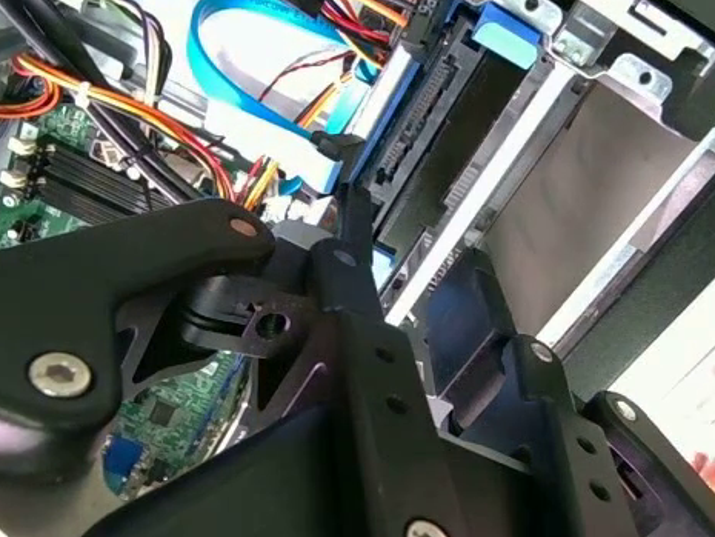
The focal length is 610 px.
Who is nearer to the camera, point (209, 413) or the disk located at (414, 137)?
The disk located at (414, 137)
So which is further, point (126, 490) or point (20, 403)?
Point (126, 490)
Measured from the camera, is point (19, 51) farther than point (595, 283)? Return a boolean.
True
What's the camera depth reading for point (286, 459)?
~7.4 centimetres
What's the as-the-crow-flies distance from point (126, 490) to point (200, 262)?
~37.8 centimetres
